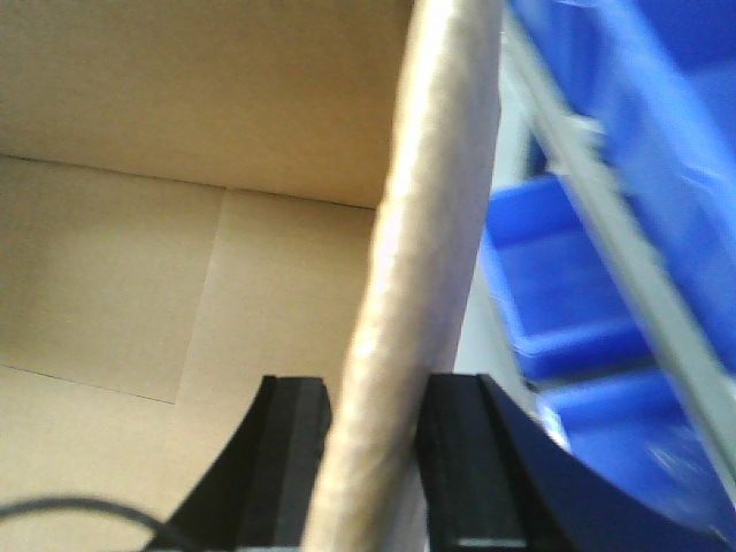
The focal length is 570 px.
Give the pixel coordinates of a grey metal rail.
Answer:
[598,219]

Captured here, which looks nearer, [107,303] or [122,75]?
[122,75]

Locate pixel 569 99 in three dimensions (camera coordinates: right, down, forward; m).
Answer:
(0.236, -0.184, 0.670)

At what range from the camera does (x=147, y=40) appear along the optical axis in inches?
8.64

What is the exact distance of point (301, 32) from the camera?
19.5 centimetres

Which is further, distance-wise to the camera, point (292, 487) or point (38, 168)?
point (38, 168)

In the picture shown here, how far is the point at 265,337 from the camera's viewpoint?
0.33 meters

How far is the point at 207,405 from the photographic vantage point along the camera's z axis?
0.32 meters

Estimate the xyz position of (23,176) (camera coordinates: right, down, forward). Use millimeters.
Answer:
(-223, -52, 372)

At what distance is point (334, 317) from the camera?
322 mm

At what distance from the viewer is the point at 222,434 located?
1.046 ft

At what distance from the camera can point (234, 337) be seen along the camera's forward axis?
32.9 cm

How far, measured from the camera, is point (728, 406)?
0.45 m

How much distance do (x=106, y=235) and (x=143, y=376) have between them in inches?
3.65

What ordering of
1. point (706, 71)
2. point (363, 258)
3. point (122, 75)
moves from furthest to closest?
1. point (706, 71)
2. point (363, 258)
3. point (122, 75)

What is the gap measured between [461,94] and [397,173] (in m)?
0.02

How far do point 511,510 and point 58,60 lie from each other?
0.25 metres

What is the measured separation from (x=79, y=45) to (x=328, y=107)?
3.96 inches
